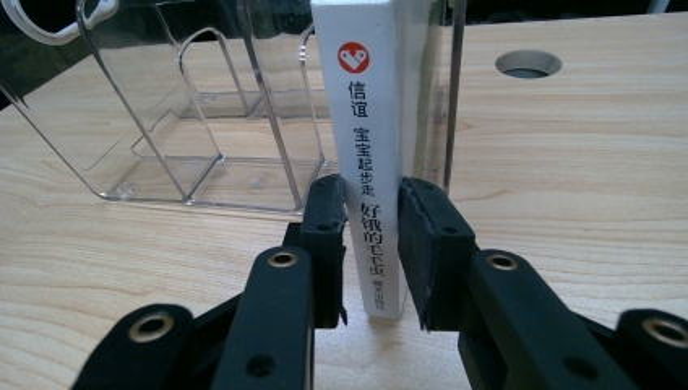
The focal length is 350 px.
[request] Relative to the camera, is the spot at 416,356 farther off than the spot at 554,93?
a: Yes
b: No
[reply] b
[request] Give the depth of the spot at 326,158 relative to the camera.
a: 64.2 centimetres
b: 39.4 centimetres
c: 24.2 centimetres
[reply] c
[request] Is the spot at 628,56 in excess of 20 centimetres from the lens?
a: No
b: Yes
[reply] b
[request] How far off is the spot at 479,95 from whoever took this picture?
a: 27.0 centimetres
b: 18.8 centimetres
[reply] a
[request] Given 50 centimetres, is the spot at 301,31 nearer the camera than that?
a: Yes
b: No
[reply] a
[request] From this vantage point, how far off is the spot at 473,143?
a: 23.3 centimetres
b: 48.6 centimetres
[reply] a
